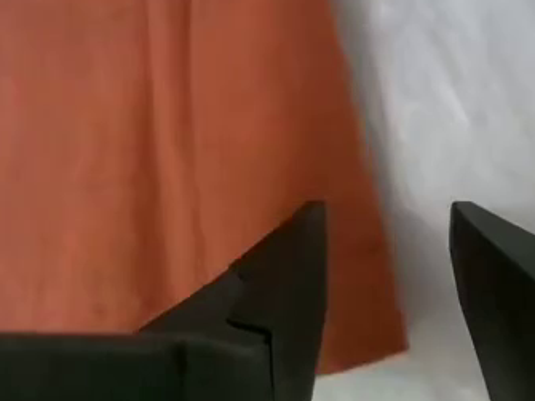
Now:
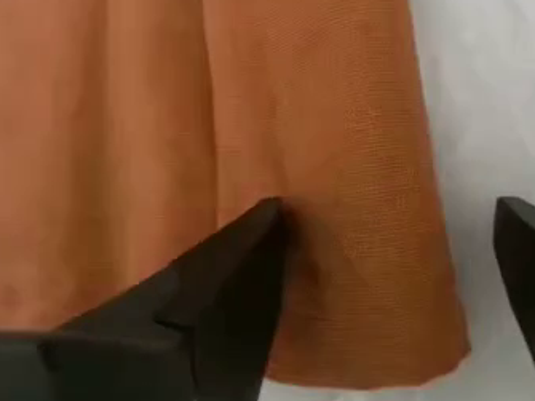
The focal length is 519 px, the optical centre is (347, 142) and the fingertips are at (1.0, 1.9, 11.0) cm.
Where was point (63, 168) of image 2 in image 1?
[129, 222]
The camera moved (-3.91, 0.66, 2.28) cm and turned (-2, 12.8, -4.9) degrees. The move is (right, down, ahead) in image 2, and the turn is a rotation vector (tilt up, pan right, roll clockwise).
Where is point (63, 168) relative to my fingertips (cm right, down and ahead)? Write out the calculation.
In image 1: (129, 222)
Lens distortion: small
With the camera's turn undone = (129, 222) rotated by (2, -12.8, 4.9) degrees = (-29, 186)
Shift in x = -29 − 63 = -92 px
Pixels from centre = -29 − 347 = -376 px
Depth = (focal length × move right − pixels from centre × move ahead) ÷ shift = (519 × (-3.91) − (-376) × 2.28) ÷ (-92) = (-2029.29 − (-857.28)) ÷ (-92) = -1172.01 ÷ (-92) = 12.7 cm
Right of the camera = (x − centre x) × depth ÷ focal length = (63 − 347) × 12.7 ÷ 519 = -6.9 cm
Down from the camera = (y − centre y) × depth ÷ focal length = (168 − 142) × 12.7 ÷ 519 = 0.6 cm
From the fingertips = (right, down, depth) − fingertips = (-6.9, 0.6, 12.7) − (1.0, 1.9, 11.0) = (-7.9, -1.3, 1.7) cm
If I closed now, would that point be between the fingertips? no
